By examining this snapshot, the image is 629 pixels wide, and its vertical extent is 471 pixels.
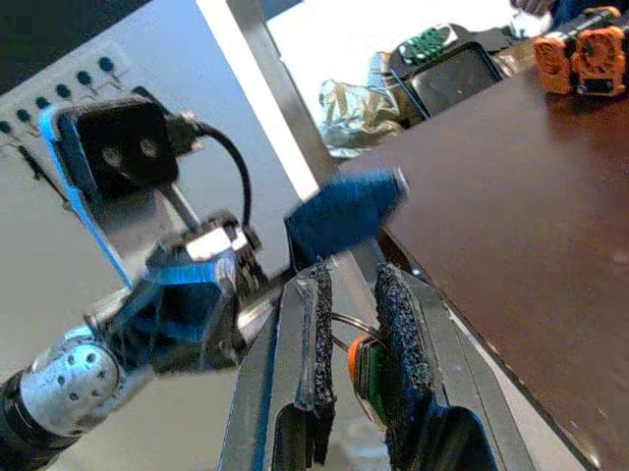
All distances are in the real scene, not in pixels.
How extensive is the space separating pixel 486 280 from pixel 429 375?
0.32m

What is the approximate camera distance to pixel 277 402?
0.220 ft

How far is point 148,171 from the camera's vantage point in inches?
7.12

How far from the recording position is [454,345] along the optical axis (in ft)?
0.26

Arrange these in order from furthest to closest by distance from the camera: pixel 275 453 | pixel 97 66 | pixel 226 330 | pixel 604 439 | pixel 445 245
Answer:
pixel 97 66
pixel 445 245
pixel 604 439
pixel 226 330
pixel 275 453

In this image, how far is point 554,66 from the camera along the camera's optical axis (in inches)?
22.60

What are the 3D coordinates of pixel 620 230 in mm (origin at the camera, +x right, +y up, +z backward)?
(254, 1, -328)

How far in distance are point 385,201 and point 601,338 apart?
229 mm

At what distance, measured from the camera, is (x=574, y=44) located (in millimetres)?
534

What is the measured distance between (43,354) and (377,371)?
0.754 feet

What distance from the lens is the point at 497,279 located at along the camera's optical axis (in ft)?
1.17

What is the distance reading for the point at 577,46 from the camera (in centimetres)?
52.4

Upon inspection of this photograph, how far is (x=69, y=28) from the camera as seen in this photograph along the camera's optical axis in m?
0.55

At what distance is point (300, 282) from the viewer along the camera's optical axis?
95 mm

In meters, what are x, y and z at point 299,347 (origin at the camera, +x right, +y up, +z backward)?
(-0.003, -0.022, -0.076)

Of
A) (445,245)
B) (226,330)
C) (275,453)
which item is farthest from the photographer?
(445,245)

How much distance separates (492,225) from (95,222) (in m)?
0.38

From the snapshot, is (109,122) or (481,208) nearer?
(109,122)

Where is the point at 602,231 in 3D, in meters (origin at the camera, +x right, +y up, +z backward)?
(0.246, 0.000, -0.337)

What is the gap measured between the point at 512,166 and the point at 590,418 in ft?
1.12

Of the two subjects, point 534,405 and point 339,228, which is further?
point 534,405

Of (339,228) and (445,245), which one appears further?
(445,245)

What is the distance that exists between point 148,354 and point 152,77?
0.54 m
